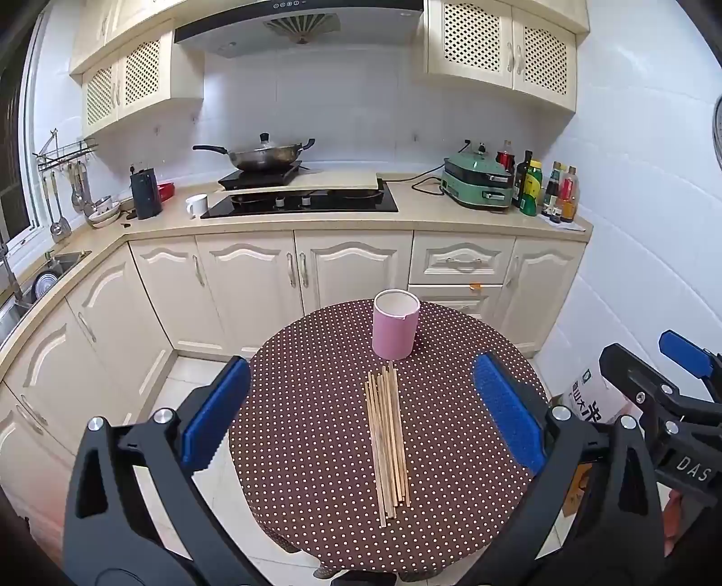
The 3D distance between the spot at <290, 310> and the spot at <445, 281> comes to 609mm.
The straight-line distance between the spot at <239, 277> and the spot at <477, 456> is 957mm.
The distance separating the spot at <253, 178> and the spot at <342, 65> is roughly 706mm.
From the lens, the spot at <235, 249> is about 923mm away.
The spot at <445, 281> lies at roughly 1009mm from the camera.
